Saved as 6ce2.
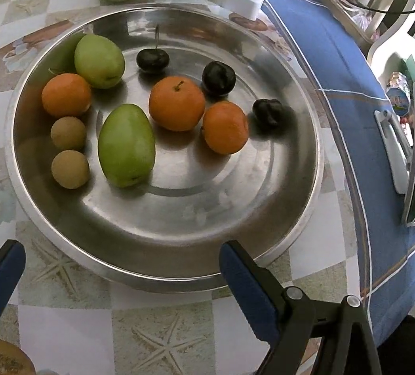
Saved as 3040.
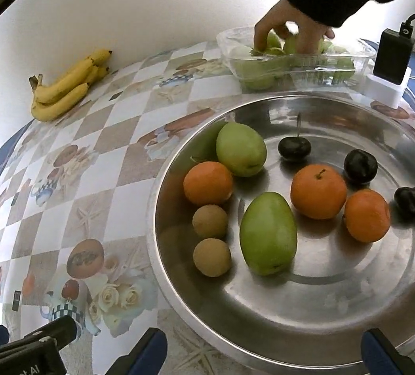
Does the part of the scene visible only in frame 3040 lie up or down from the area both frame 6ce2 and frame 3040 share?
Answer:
up
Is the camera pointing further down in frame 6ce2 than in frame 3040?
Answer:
yes
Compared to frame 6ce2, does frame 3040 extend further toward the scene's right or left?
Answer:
left
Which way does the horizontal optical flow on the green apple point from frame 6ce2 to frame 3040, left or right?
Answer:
right
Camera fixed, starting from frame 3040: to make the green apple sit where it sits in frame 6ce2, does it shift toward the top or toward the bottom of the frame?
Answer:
toward the top
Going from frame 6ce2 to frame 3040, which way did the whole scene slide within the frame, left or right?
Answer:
right
